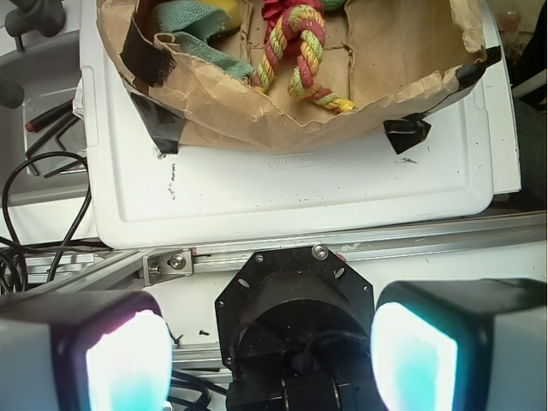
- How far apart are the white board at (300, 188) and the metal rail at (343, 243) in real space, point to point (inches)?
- About 2.8in.
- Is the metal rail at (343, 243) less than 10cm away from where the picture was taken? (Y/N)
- N.
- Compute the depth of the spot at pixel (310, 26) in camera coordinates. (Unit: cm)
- About 20.1cm.
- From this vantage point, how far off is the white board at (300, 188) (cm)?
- About 28.6cm.
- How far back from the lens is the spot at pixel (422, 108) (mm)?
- About 163mm.
